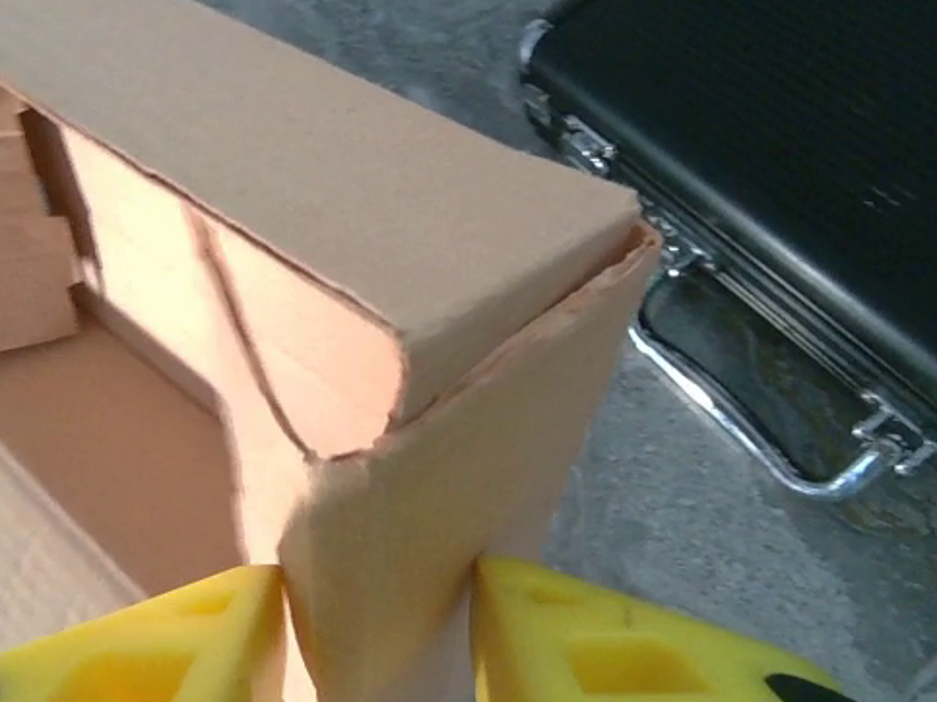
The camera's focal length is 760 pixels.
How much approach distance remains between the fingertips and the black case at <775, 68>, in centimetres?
20 centimetres

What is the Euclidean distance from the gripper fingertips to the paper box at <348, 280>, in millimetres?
48 millimetres

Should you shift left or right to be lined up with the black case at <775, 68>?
right

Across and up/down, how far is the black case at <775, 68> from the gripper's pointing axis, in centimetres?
right 14 centimetres, then up 4 centimetres

